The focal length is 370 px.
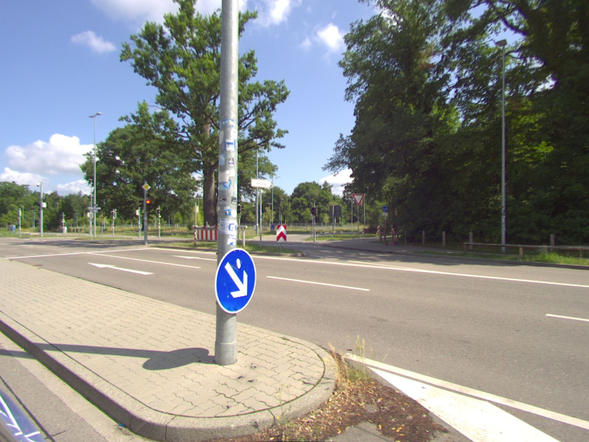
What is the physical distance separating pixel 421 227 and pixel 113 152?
5948 centimetres

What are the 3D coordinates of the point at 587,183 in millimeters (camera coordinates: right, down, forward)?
(13874, -1738, 17429)

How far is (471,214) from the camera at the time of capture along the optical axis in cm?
2149

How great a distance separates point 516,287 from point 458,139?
1362 cm

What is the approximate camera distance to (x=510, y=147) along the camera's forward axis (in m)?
20.0

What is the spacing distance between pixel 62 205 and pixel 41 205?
34432 mm

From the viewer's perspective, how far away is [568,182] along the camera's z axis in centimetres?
1775

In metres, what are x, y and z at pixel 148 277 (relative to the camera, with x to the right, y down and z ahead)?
(-4.04, 1.53, 10.16)

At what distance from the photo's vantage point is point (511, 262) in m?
13.6

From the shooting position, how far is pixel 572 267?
1200cm

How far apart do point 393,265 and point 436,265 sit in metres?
1.59

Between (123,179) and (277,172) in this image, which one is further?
(123,179)

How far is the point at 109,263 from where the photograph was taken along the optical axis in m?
14.5

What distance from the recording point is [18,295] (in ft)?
24.1

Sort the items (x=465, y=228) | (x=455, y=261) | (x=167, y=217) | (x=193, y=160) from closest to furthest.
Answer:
(x=455, y=261) → (x=465, y=228) → (x=193, y=160) → (x=167, y=217)

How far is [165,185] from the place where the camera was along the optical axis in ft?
216

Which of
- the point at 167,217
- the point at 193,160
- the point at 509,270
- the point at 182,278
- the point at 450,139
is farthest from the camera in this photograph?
the point at 167,217

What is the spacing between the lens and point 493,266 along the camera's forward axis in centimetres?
1273

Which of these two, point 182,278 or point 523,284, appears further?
point 182,278

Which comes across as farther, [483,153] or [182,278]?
[483,153]

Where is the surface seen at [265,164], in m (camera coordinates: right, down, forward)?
(-3.86, -7.48, 49.56)

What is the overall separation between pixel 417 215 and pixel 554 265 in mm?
11399

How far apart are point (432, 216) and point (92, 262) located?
18955 mm
